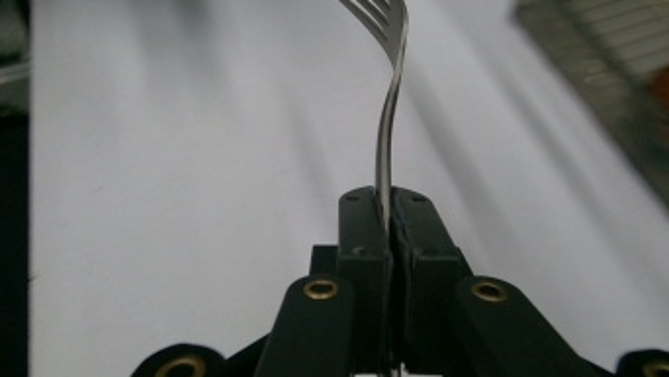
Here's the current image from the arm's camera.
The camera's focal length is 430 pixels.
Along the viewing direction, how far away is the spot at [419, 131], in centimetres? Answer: 20.4 centimetres.
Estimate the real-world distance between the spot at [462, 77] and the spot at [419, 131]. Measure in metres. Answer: 0.042 metres.
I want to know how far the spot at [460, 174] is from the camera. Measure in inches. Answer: 7.5 inches.
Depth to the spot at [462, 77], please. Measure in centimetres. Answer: 21.8 centimetres.
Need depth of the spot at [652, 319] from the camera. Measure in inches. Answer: 6.2 inches.
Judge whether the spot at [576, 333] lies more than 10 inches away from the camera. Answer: No.
